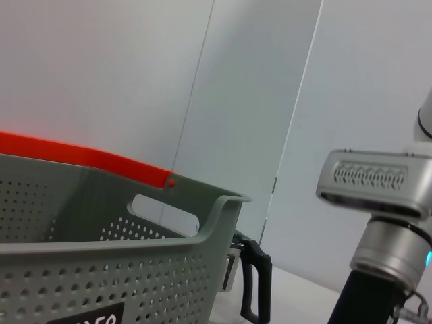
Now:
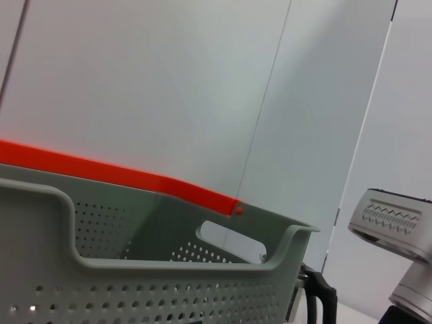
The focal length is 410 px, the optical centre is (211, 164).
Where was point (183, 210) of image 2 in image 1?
[113, 184]
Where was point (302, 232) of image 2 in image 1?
[232, 202]
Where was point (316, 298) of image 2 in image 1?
[251, 266]
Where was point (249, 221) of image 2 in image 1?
[182, 193]
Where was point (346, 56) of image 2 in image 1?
[282, 23]
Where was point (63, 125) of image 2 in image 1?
out of view
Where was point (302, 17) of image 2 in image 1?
out of view
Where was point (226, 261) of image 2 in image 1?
[159, 235]
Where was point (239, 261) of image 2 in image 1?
[173, 235]
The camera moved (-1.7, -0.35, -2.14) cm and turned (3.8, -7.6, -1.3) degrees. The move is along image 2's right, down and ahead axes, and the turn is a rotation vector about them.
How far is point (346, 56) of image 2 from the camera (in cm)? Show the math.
In image 1: (282, 23)
Lens distortion: small
With the camera's turn undone = (282, 23) rotated by (-3.8, 7.6, 1.3) degrees = (341, 51)
Disparity in x = 341 - 346 = -5 px, too small to triangulate
Depth by eye ≈ 84.7 cm
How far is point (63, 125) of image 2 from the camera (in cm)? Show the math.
In image 1: out of view, so can't triangulate
Depth by eye ≈ 46.5 cm
